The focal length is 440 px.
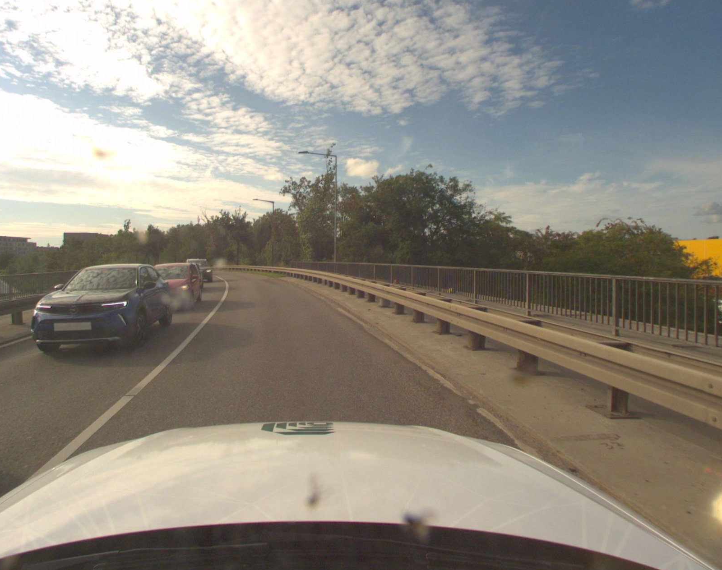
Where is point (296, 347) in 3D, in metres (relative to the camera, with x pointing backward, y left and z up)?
(-7.29, 1.11, -1.03)

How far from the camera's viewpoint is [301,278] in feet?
89.7

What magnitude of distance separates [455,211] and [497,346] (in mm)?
26381

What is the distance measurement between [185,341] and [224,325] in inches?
68.8

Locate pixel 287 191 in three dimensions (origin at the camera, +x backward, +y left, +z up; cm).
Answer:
(-4214, 731, 907)

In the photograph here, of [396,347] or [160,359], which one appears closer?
[160,359]

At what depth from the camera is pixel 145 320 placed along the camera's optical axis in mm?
7864

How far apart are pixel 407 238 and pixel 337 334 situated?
25.3 meters

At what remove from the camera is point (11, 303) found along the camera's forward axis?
8.77 metres

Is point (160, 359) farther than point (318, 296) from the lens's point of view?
No

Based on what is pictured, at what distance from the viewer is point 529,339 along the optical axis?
195 inches

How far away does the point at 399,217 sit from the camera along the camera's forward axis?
31183mm

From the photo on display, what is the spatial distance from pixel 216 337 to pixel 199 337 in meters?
0.31

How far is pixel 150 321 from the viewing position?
8187mm

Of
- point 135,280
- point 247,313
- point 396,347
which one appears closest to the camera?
point 396,347

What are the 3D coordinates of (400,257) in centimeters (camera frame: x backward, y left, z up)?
(-2930, -240, 182)

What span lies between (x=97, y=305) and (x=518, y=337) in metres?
6.25

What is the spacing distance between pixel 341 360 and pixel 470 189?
29247mm

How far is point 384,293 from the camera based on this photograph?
10.9 meters

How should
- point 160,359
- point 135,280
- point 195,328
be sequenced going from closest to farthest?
point 160,359, point 135,280, point 195,328

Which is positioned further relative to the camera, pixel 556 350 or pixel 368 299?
pixel 368 299

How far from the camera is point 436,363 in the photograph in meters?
6.06

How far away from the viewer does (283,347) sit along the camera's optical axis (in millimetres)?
7247
